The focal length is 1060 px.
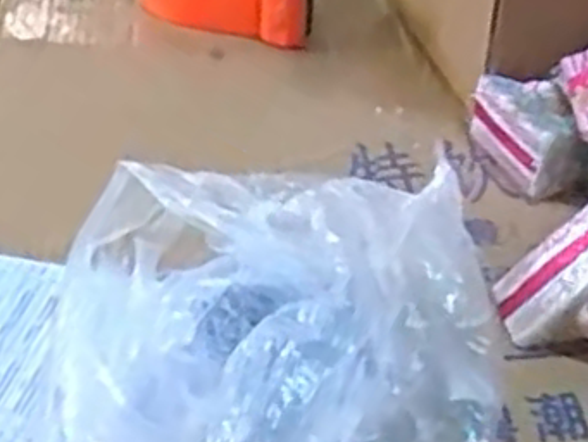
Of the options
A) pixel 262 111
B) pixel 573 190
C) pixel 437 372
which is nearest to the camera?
pixel 437 372

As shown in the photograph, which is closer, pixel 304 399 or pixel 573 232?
pixel 304 399

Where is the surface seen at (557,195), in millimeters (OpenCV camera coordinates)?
(179, -17, 707)

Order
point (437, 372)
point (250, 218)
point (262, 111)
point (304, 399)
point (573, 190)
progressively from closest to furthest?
point (304, 399) → point (437, 372) → point (250, 218) → point (573, 190) → point (262, 111)

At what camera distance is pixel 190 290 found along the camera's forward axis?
1.738ft

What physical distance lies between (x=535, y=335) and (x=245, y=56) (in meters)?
0.354

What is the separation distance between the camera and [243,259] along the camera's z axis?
0.560 meters

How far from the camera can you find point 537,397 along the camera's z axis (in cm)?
54.9

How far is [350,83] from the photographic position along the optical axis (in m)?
0.788

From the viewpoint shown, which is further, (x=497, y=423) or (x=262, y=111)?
(x=262, y=111)

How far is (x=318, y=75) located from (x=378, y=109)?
7.2 cm

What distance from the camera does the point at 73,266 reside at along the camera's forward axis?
608 millimetres

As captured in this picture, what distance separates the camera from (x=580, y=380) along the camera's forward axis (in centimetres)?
56.2

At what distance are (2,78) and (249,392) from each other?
1.562 feet

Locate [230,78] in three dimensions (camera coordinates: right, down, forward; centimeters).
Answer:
(-4.8, -10.8, 81.7)

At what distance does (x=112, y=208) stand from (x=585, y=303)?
0.882ft

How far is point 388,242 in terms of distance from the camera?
55.0cm

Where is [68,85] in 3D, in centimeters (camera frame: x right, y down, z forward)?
(-16.7, -10.2, 82.1)

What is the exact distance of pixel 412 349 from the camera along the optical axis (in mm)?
502

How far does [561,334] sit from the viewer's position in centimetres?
56.7

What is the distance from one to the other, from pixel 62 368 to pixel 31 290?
0.217 feet

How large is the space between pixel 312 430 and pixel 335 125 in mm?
347

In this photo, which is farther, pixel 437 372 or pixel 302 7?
pixel 302 7
